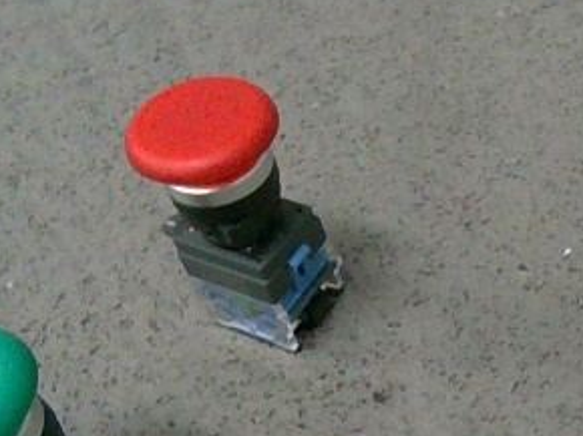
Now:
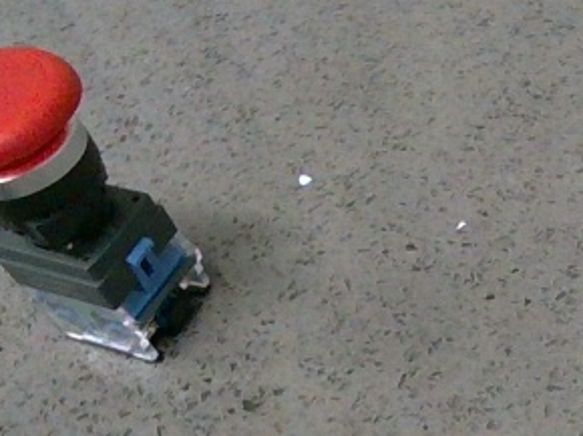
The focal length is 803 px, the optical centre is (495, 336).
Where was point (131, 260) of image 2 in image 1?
[292, 263]
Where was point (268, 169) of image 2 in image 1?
[392, 186]
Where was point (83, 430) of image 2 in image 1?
[232, 407]
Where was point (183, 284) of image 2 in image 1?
[323, 285]
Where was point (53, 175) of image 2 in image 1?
[246, 190]
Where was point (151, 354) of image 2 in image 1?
[293, 345]
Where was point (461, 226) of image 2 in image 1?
[567, 252]
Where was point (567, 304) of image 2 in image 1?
out of view
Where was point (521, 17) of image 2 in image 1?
out of view
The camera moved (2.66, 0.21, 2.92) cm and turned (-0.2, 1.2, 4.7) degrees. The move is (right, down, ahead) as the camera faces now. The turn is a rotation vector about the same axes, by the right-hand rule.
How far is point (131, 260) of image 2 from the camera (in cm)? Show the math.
Match in image 1: (292, 263)
Lens distortion: small
Without the rotation = (292, 263) rotated by (0.2, -1.2, -4.7) degrees = (269, 277)
Disparity in x = 269 - 131 = 138 px
Pixels from centre = 269 - 495 = -226 px
Depth = (focal length · move right - pixels from centre · move ahead) / disparity = (803 · 2.66 - (-226) · 2.92) / 138 = (2135.98 - (-659.92)) / 138 = 2795.9 / 138 = 20.3 cm
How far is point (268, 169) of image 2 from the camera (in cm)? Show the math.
Match in image 1: (392, 186)
Lens distortion: small
Without the rotation = (392, 186) rotated by (0.2, -1.2, -4.7) degrees = (363, 192)
Disparity in x = 363 - 268 = 95 px
Pixels from centre = 363 - 495 = -132 px
Depth = (focal length · move right - pixels from centre · move ahead) / disparity = (803 · 2.66 - (-132) · 2.92) / 95 = (2135.98 - (-385.44)) / 95 = 2521.42 / 95 = 26.5 cm
